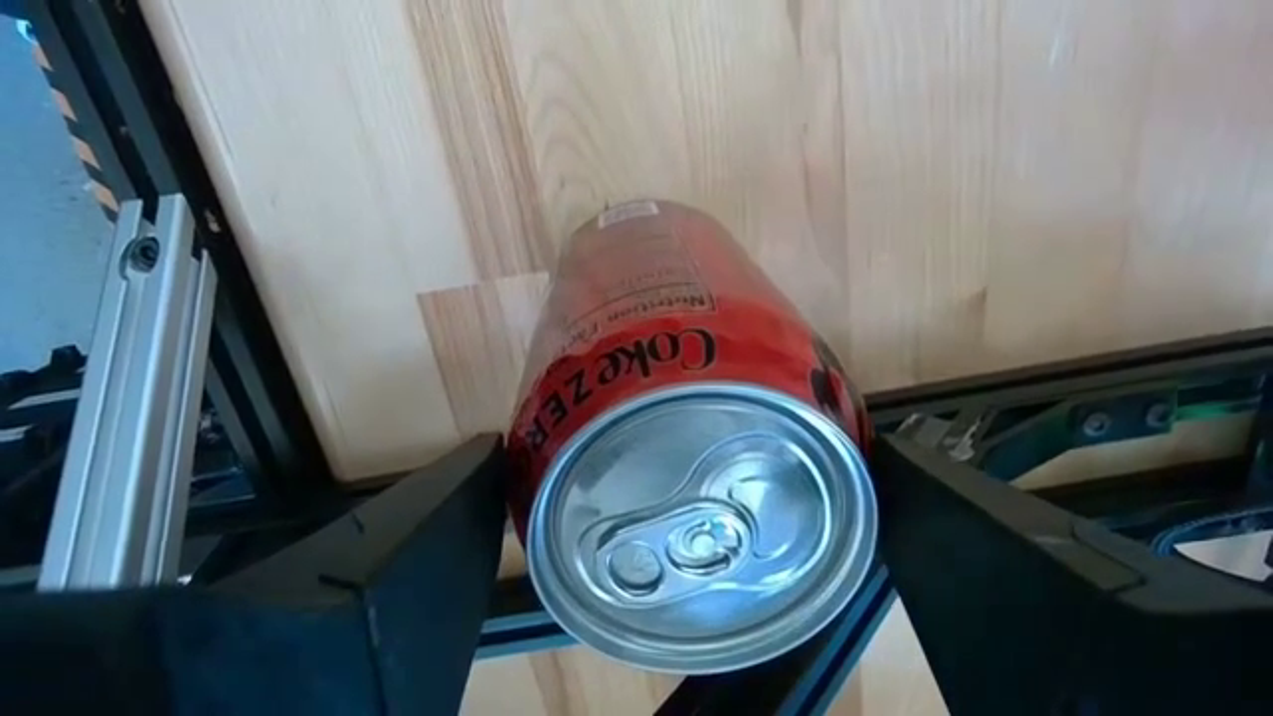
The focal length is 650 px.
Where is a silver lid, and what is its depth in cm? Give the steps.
Position in the image: (701, 539)
Opposite edges: (530, 528), (876, 528)
Size in pixels = 876 - 530 = 346 px
Actual size ≈ 5.3 cm
Depth = focal length · actual size / size in pixels = 650 · 5.3 / 346 = 10.0 cm
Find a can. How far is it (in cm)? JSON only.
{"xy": [691, 498], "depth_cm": 9.8}
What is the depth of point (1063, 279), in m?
0.217
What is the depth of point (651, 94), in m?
0.188
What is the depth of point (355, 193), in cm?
19.6
